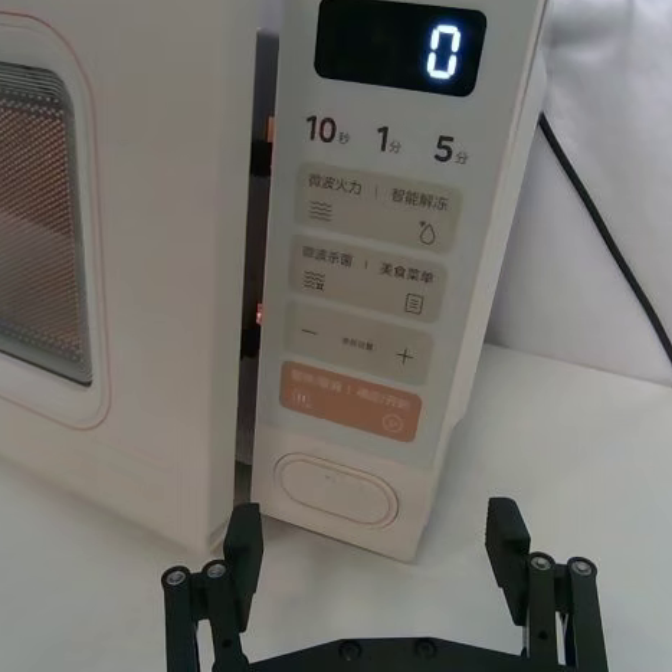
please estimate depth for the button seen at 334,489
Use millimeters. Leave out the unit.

248

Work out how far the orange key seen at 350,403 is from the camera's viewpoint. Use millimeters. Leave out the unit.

228

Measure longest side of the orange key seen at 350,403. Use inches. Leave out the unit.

2.3

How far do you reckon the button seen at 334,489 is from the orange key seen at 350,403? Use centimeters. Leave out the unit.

4.6

